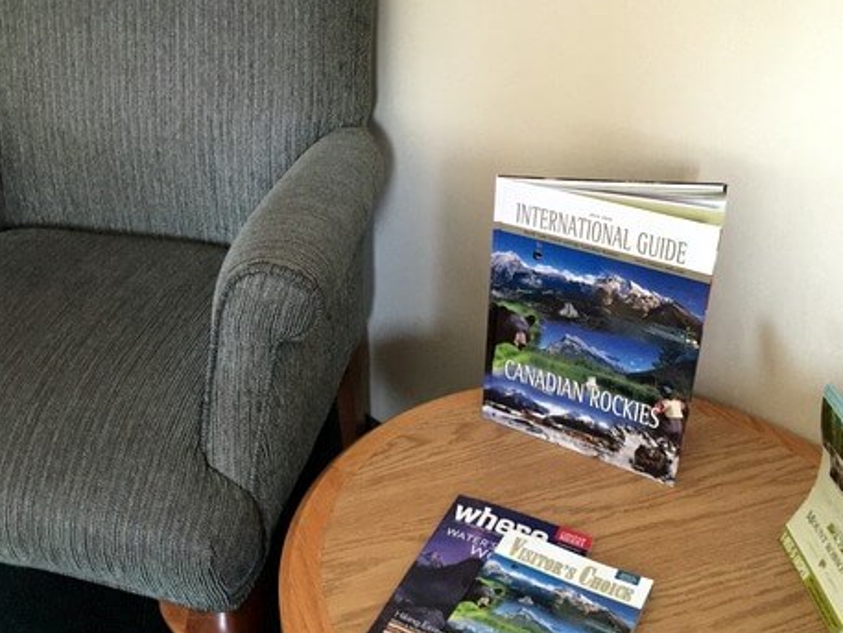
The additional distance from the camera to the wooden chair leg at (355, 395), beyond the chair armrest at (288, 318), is 0.55 m.
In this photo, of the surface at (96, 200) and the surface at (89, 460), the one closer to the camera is the surface at (89, 460).
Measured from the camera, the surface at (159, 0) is 1.79 m away.
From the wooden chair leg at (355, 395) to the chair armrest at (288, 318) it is 0.57 m.
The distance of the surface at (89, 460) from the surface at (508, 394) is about 0.42 m.
